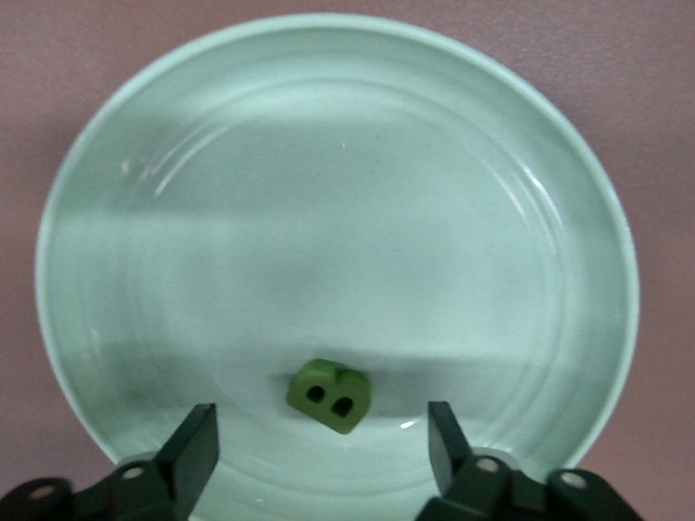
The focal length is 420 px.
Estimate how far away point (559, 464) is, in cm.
14.6
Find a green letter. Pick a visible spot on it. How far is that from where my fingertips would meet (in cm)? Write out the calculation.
Where the fingertips would meet: at (322, 415), depth ≈ 16.4 cm
Green letter: at (329, 395), depth ≈ 16.2 cm
Ahead = object depth - fingertip depth = 16.2 - 16.4 = -0.2 cm
Right of the fingertips ≈ 0.3 cm
Down from the fingertips ≈ -0.8 cm
Total distance = √(ahead² + right² + down²) = √((-0.2)² + 0.3² + (-0.8)²) = 0.9 cm
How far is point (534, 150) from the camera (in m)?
0.12
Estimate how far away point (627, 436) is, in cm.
17.3
